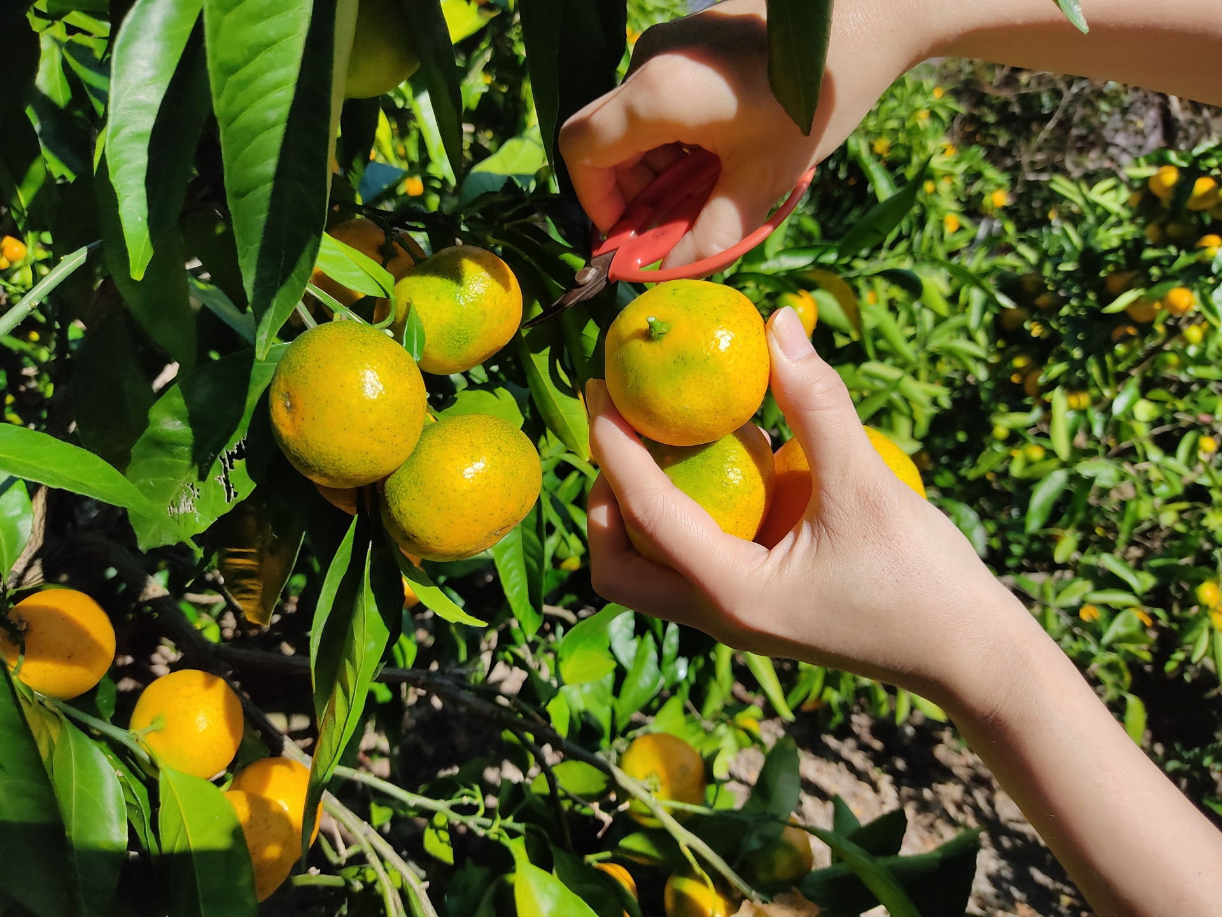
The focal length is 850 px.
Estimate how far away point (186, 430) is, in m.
0.236
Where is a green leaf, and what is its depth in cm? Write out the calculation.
Location: (344, 660)
Edges: (305, 854), (363, 509)
Span in pixels = √((363 - 305)² + (854 - 509)²) = 350 px
Actual span ≈ 10.1 cm
Depth = focal length · actual span / span in pixels = 850 · 10.1 / 350 = 24.5 cm
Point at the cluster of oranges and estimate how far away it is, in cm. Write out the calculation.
Location: (386, 401)
Edges: (374, 225), (440, 560)
Span in pixels = √((440 - 374)² + (560 - 225)²) = 341 px
Actual span ≈ 10.1 cm
Depth = focal length · actual span / span in pixels = 850 · 10.1 / 341 = 25.2 cm
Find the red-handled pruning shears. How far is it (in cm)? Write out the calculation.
Location: (664, 230)
Edges: (522, 325), (813, 169)
Span in pixels = √((813 - 522)² + (325 - 169)²) = 330 px
Actual span ≈ 12.3 cm
Depth = focal length · actual span / span in pixels = 850 · 12.3 / 330 = 31.7 cm
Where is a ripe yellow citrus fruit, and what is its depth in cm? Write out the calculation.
Location: (803, 484)
Edges: (755, 535), (903, 451)
Span in pixels = √((903 - 755)² + (535 - 451)²) = 170 px
Actual span ≈ 6.4 cm
Depth = focal length · actual span / span in pixels = 850 · 6.4 / 170 = 32.0 cm
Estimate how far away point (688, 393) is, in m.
0.264
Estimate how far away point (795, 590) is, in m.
0.274
